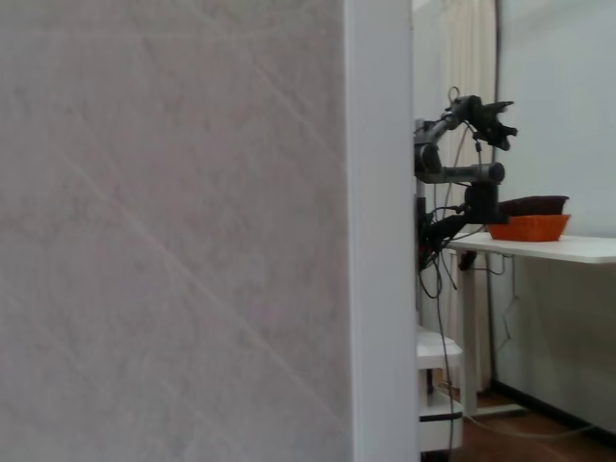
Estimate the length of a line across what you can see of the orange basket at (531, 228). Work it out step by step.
True span ≈ 7.3 cm
Edge pixels: (529, 216), (529, 241)
Apparent span = 241 - 216 = 25 px
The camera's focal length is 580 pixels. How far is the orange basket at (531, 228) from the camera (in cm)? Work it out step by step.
Depth = focal length · true span / apparent span = 580 · 7.3 / 25 = 169.4 cm
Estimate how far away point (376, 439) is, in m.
0.488
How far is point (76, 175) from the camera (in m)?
0.428
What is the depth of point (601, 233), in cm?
175.5
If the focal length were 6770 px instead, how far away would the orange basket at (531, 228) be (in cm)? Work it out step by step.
Depth = focal length · true span / apparent span = 6770 · 7.3 / 25 = 1976.8 cm
